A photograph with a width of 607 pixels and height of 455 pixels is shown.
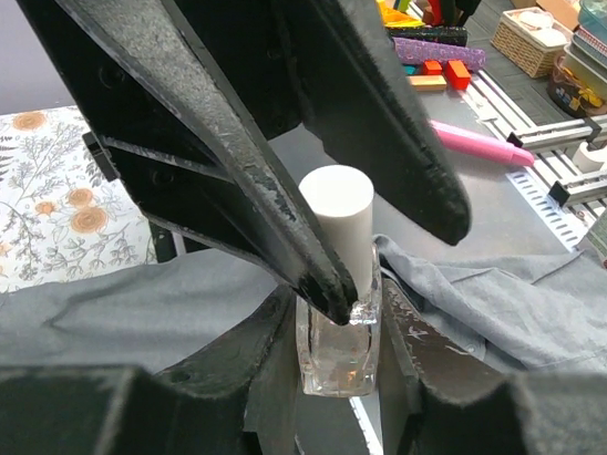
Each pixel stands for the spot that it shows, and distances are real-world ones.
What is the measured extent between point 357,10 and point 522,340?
15.97 inches

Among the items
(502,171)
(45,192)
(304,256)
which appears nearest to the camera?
(304,256)

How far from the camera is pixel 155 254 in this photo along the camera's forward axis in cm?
55.2

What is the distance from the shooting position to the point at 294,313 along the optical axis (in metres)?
0.114

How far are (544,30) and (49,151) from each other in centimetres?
250.3

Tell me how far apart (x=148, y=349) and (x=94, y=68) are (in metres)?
0.370

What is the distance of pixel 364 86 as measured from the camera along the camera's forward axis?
0.098m

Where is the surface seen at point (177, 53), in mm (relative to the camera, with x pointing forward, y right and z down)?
(90, -23, -32)

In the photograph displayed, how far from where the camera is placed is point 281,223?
0.287 ft

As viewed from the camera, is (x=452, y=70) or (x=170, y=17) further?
(x=452, y=70)

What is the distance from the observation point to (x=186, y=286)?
47.3cm

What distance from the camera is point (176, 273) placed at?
48.2 cm

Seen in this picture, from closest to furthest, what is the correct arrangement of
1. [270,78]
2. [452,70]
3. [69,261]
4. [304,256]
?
[304,256] < [270,78] < [69,261] < [452,70]

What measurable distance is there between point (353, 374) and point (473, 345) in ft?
1.188

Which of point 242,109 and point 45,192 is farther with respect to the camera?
point 45,192

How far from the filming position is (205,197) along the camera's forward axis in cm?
12.9

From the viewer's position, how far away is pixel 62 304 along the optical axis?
0.449 metres

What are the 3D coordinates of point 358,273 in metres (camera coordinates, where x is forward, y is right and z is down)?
(0.105, 0.012, 0.010)

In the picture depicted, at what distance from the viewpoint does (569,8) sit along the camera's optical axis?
7.797 ft

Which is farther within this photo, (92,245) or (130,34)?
(92,245)

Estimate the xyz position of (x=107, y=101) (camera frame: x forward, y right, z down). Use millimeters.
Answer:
(122, -48, -31)

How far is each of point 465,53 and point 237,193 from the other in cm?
81.7
